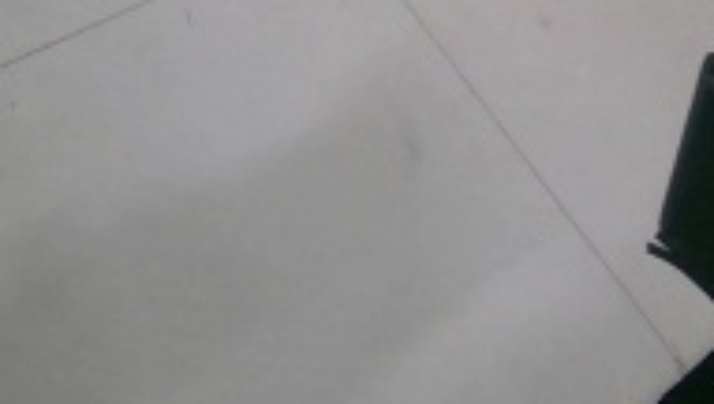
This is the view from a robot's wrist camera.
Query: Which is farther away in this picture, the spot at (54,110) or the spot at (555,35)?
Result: the spot at (555,35)
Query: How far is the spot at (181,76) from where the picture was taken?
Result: 14.2 centimeters
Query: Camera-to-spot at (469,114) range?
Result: 16.1 centimeters
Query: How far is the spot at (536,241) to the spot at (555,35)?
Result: 4.7 centimeters
